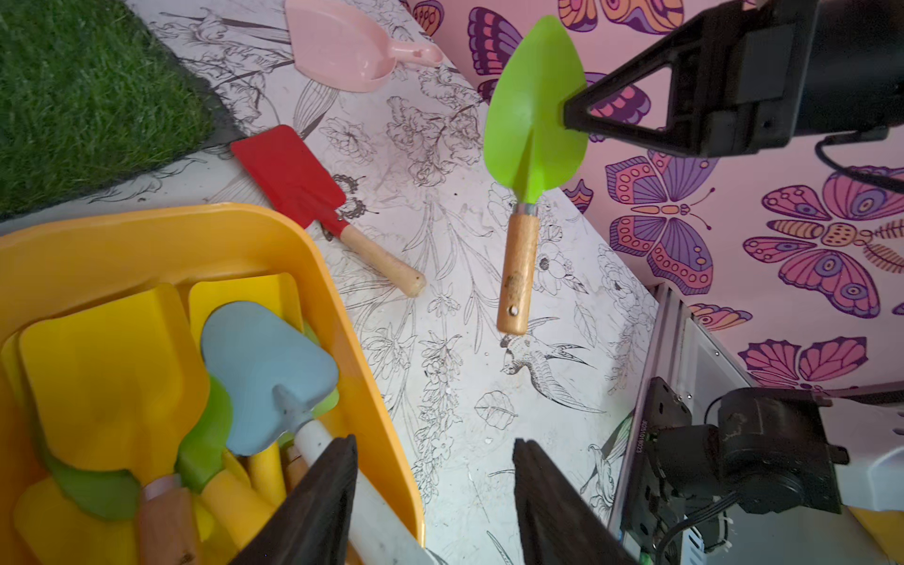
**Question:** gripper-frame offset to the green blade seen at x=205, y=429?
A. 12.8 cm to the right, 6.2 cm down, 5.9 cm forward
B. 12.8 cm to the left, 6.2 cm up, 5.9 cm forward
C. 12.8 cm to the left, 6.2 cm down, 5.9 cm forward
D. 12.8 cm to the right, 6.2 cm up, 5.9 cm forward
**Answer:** C

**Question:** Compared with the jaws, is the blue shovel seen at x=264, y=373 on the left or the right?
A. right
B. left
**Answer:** B

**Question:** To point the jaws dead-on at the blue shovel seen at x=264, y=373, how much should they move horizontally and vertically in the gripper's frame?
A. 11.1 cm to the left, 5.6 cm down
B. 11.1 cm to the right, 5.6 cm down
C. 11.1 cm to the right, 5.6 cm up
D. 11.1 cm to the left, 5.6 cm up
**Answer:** A

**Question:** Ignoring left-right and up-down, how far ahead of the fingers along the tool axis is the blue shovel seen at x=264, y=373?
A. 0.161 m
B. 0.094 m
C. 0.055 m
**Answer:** B

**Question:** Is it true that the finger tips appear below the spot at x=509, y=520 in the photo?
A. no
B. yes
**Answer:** A

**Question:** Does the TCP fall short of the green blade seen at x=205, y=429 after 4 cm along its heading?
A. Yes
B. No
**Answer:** A

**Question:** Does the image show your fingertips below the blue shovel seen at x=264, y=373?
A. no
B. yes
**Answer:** B

